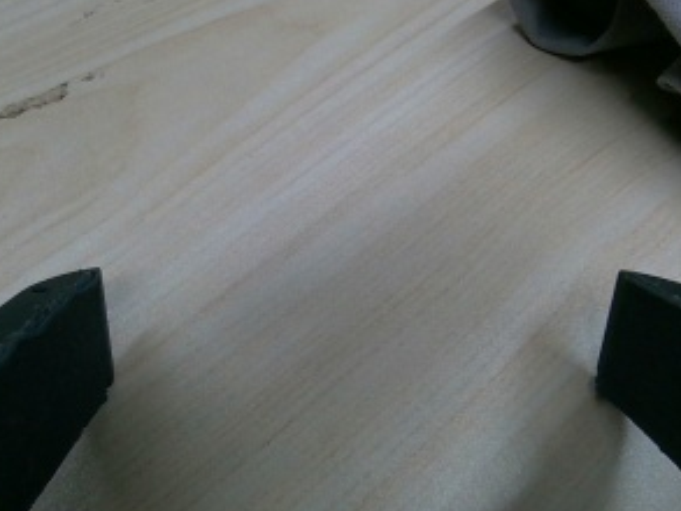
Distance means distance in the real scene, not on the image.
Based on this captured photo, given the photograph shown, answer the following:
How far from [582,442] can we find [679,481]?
0.058 feet

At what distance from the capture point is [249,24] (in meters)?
0.14

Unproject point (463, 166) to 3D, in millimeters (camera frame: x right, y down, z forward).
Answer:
(29, -22, 124)

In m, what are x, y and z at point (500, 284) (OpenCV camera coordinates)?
(0.034, 0.006, 0.111)

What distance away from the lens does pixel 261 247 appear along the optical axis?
0.365 ft

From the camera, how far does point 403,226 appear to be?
116mm

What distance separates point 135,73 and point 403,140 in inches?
2.90

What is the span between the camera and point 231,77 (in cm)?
13.3

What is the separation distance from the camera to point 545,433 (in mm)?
98

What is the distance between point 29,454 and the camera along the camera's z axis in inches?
2.37

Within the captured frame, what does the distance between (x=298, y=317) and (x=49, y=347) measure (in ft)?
0.16

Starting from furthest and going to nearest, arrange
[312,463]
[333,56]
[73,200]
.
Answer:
[333,56], [73,200], [312,463]

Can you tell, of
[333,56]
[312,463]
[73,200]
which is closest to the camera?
[312,463]

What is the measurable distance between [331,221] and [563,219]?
53 mm

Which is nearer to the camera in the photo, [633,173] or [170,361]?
[170,361]

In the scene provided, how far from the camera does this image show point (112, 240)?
0.11m

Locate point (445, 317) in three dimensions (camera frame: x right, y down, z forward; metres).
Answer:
(0.022, 0.013, 0.107)

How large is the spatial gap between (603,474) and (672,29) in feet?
0.30

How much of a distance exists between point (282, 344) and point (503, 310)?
0.153ft

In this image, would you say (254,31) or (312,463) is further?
(254,31)

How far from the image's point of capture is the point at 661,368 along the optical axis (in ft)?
0.26

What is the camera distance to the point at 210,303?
0.345ft

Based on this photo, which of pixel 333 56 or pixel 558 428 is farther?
pixel 333 56
